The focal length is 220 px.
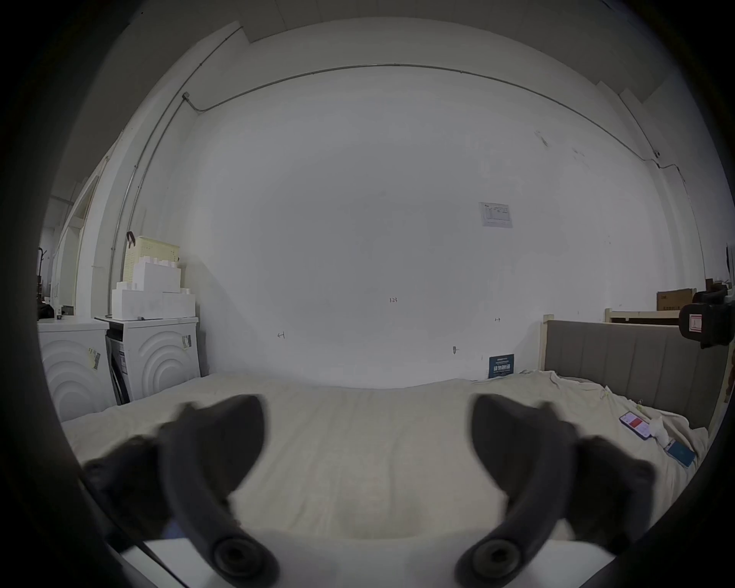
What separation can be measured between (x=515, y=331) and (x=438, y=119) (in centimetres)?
154.9

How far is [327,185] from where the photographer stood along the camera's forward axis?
1214mm

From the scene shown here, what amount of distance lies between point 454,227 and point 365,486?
1.241 metres

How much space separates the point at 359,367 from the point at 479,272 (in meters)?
0.850

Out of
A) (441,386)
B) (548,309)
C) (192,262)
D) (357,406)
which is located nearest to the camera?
(357,406)

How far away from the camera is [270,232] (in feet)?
4.021

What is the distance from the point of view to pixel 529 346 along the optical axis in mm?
1067

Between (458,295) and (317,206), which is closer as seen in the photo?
(458,295)

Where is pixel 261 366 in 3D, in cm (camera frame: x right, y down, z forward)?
(-64.9, 43.9, 117.8)

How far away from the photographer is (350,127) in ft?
4.043

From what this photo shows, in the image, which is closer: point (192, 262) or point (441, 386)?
point (441, 386)

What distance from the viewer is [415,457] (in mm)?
469

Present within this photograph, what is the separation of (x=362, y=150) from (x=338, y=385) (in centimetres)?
145.4

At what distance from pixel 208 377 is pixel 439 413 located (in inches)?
47.94

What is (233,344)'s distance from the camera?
120.3 cm

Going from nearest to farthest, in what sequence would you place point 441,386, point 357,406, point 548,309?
point 357,406 → point 441,386 → point 548,309

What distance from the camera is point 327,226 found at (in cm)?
119.9

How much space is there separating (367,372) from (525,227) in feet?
4.343

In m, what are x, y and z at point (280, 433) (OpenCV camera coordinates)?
(-0.284, 0.452, 0.578)

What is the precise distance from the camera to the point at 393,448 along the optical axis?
1.713 feet

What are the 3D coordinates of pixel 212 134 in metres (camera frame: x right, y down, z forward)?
(-1.517, -1.565, 1.355)

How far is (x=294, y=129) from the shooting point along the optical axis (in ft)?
4.161
